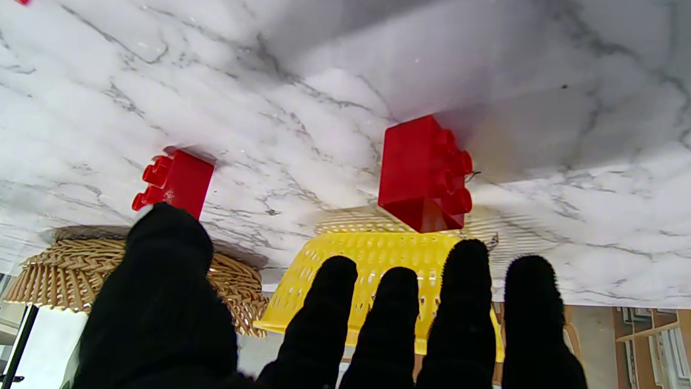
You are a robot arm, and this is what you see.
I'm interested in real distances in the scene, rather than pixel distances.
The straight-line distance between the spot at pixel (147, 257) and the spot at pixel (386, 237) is 0.17 m.
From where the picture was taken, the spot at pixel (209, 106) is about 0.14 m away.
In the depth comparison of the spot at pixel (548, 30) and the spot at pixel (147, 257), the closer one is the spot at pixel (147, 257).
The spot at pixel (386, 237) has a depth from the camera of 0.23 m.
